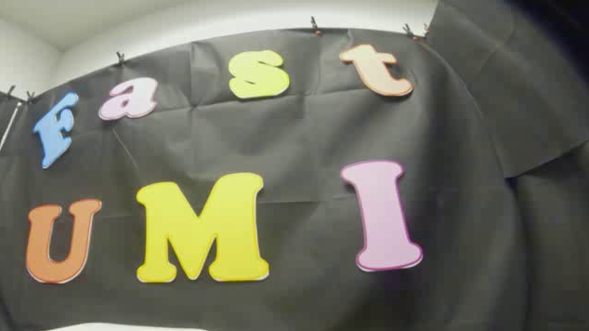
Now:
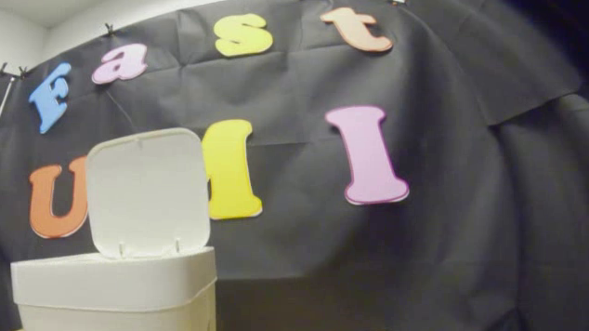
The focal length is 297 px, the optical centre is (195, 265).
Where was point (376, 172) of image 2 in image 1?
[390, 236]
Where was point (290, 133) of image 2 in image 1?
[302, 190]
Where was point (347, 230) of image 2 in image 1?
[356, 297]
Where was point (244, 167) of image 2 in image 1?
[253, 227]
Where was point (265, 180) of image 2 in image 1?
[273, 242]
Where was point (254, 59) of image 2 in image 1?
[268, 102]
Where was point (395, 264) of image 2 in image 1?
[401, 330]
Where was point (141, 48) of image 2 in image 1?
[152, 83]
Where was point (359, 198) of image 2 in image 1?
[371, 264]
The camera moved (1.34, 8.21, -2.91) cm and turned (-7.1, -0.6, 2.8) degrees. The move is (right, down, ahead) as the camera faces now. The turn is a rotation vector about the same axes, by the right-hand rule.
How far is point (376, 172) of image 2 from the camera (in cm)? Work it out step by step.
In image 1: (390, 236)
Lens distortion: too large to triangulate
Depth by eye: about 58.6 cm
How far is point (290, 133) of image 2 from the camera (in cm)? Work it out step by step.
In image 1: (302, 190)
Lens distortion: too large to triangulate
Depth by eye: about 66.7 cm
